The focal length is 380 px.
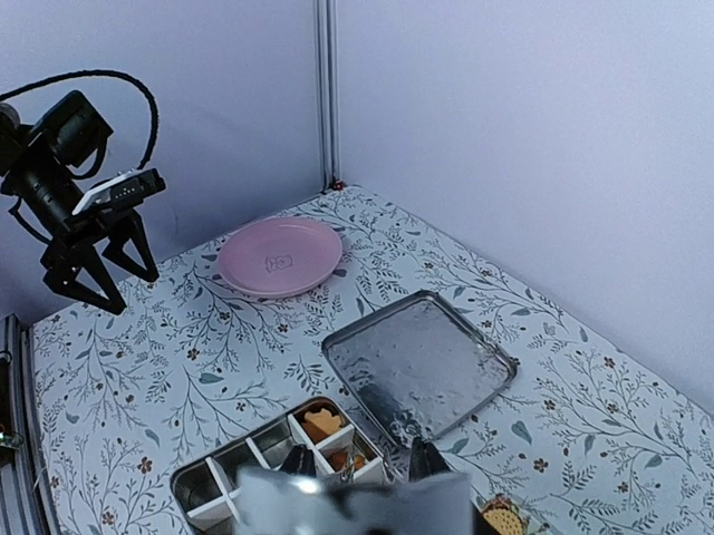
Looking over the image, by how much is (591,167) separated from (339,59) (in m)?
0.51

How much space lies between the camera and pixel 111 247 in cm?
37.6

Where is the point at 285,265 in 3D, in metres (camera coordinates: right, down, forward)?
(-0.115, 0.000, 0.590)

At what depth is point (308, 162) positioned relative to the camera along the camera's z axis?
801 mm

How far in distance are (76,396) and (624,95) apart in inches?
30.53

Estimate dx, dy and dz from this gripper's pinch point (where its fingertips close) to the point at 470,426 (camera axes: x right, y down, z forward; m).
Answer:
(0.121, 0.124, 0.286)

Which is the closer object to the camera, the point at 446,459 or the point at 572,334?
the point at 446,459

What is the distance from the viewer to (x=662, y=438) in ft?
1.08

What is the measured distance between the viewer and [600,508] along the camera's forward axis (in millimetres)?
283

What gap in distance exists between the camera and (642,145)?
0.34 metres

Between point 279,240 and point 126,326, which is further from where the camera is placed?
point 279,240

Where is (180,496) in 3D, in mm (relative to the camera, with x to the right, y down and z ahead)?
(-159, 206, 270)

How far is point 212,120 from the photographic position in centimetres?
61.4

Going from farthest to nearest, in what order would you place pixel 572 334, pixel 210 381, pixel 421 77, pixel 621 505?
1. pixel 421 77
2. pixel 572 334
3. pixel 210 381
4. pixel 621 505

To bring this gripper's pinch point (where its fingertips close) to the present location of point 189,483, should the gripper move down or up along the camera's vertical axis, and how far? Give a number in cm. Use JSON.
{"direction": "down", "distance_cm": 15.0}

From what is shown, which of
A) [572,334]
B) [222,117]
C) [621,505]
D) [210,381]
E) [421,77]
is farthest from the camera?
[222,117]

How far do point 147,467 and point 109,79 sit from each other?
0.55m

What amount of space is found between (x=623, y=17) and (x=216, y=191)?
2.325 feet

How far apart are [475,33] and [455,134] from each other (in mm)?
162

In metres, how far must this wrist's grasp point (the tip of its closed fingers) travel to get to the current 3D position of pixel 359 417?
0.32

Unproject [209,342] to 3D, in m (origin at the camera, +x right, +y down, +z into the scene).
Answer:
(-0.198, 0.103, 0.472)

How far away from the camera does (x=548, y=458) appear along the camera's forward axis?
0.34m

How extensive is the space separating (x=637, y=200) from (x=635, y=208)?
0.01 meters

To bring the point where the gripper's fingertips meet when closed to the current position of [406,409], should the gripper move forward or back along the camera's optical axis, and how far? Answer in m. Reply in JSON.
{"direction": "forward", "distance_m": 0.302}

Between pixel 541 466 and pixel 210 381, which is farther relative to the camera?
pixel 210 381

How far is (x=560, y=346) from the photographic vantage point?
46.0 cm

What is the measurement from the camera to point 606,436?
0.35m
